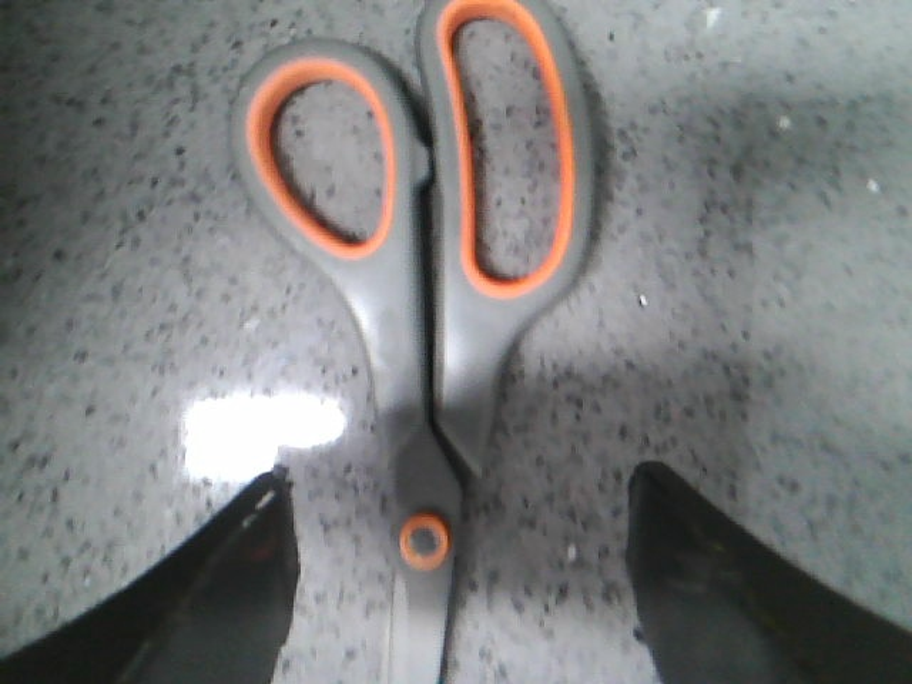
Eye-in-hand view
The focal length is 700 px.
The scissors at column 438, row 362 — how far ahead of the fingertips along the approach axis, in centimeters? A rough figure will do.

Estimated 4 centimeters.

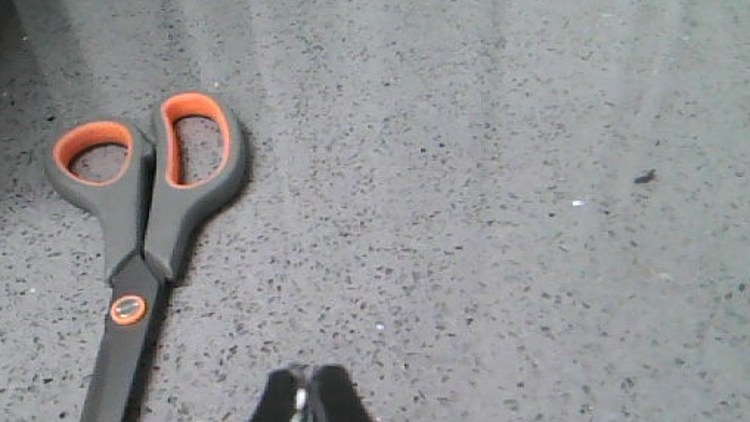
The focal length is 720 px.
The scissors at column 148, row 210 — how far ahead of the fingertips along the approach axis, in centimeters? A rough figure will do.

Estimated 15 centimeters.

